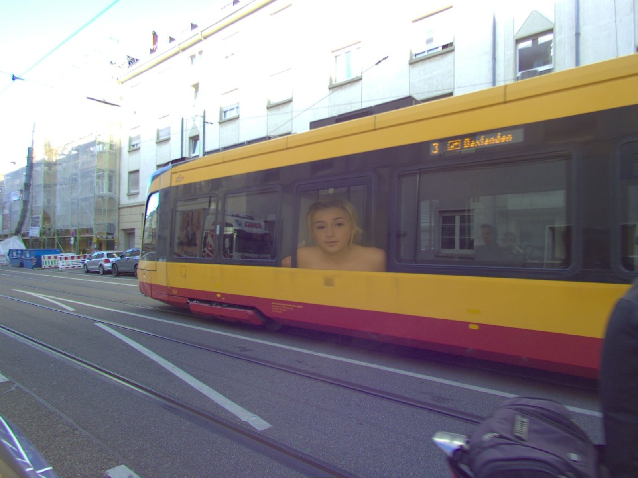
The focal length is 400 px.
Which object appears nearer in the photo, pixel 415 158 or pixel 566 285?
pixel 566 285

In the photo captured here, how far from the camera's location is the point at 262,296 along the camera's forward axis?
259 inches

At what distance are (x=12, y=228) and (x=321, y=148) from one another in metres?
49.7

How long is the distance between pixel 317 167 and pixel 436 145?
185 centimetres

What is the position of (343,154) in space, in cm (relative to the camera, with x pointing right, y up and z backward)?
(35, 117, -568)

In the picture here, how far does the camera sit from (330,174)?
5.86 m

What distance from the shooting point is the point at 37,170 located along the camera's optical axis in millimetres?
38440

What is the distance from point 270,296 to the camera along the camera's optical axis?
6.44 metres

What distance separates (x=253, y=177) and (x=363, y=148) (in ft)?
7.41

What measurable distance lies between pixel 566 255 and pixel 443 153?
5.56 ft

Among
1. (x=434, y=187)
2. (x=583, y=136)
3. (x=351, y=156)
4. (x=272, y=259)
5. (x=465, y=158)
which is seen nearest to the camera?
(x=583, y=136)

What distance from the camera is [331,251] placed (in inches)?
230

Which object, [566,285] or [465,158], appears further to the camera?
[465,158]

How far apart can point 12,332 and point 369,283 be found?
253 inches

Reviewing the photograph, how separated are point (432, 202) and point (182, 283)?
18.2 ft

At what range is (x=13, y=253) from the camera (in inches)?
1379

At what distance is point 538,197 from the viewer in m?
4.03

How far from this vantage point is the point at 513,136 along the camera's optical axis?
4.19m

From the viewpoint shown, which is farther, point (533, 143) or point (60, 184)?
point (60, 184)

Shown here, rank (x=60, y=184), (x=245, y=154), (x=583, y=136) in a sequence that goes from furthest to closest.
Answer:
(x=60, y=184) → (x=245, y=154) → (x=583, y=136)

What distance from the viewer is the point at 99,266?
80.6ft

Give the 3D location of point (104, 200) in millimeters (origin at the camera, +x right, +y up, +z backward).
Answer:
(-16676, 2879, -31269)

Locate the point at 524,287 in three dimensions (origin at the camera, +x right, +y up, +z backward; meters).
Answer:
(2.10, -0.48, -4.02)
